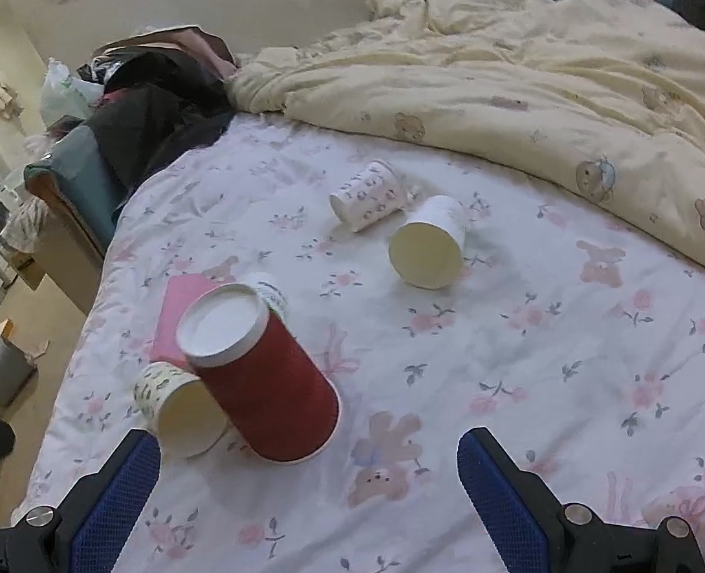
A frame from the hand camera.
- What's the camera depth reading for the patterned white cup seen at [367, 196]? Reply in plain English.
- Relative to the camera, the patterned white cup seen at [367, 196] sits at a depth of 445 millimetres.
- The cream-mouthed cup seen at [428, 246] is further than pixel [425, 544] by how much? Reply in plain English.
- From the camera, the cream-mouthed cup seen at [428, 246] is more distant than pixel [425, 544] by 147 millimetres.
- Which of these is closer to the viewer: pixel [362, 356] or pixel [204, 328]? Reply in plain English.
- Of pixel [362, 356] and pixel [204, 328], the lower depth value goes to pixel [204, 328].
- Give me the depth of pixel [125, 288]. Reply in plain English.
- In camera coordinates, pixel [125, 288] has a depth of 508 millimetres.
